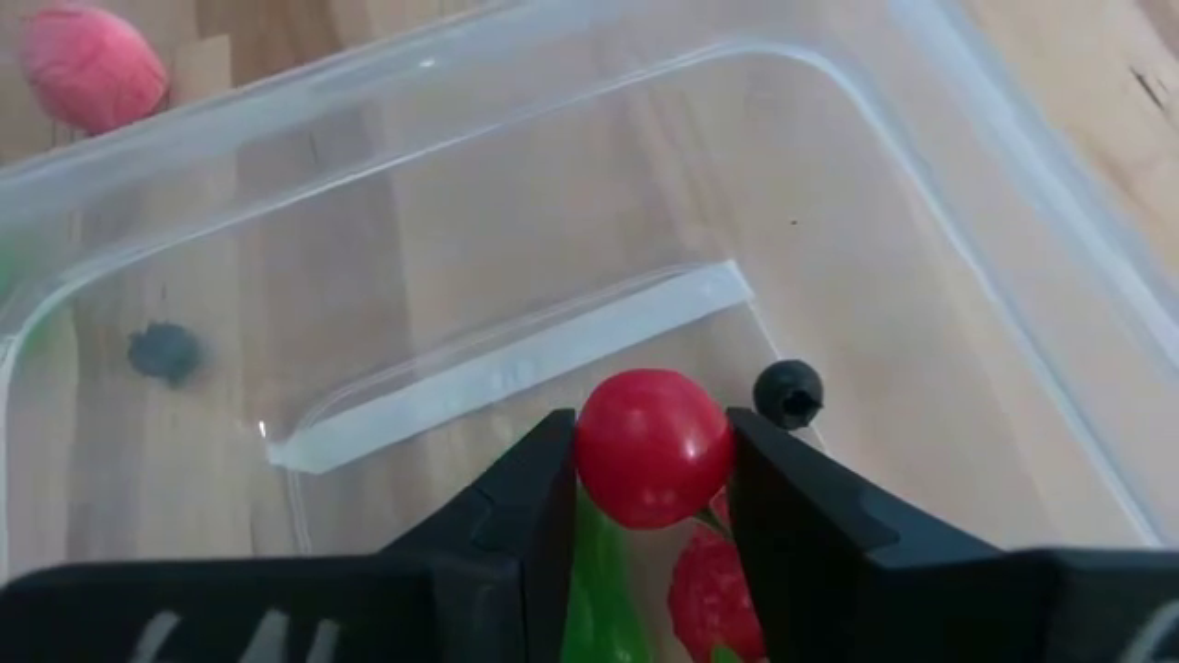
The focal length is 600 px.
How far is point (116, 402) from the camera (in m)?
0.151
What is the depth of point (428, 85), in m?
0.178
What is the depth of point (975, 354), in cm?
14.6
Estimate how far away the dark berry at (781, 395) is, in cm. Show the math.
Physical span ≈ 1.5 cm
Edges: (754, 395), (822, 395)
Span in pixels = 822 − 754 = 68 px
Distance from the camera = focal length × physical span / span in pixels = 600 × 1.5 / 68 = 13.2 cm
